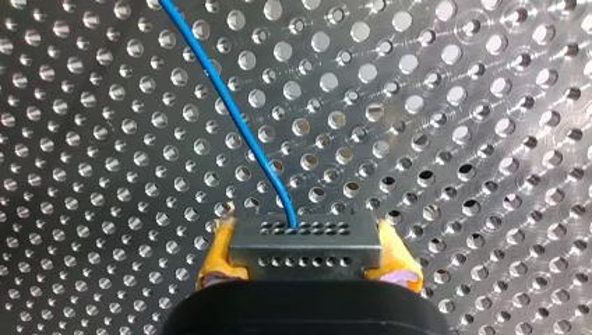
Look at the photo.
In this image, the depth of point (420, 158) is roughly 22 cm.
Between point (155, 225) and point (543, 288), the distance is 23 cm.
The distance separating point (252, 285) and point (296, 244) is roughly 4 cm.
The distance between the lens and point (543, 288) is 23 cm.
